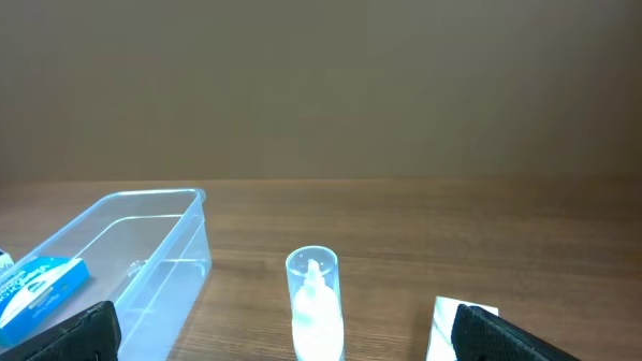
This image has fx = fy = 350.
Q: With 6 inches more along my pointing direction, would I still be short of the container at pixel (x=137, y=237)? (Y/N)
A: Y
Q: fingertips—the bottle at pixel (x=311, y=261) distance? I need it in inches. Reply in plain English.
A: I estimate 3.9 inches.
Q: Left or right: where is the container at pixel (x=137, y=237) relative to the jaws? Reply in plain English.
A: Left, I think.
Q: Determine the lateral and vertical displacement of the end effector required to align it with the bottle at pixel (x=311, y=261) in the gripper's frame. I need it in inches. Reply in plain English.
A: The sideways and vertical offset from the gripper's axis to the bottle at pixel (x=311, y=261) is 0.3 inches to the right and 1.7 inches down.
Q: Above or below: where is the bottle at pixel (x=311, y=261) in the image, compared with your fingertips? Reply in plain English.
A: In the image, the bottle at pixel (x=311, y=261) is above the fingertips.
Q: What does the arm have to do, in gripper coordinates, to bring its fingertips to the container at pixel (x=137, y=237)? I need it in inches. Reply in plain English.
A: Go 7.7 inches to the left, 6.2 inches down and 11.6 inches forward.
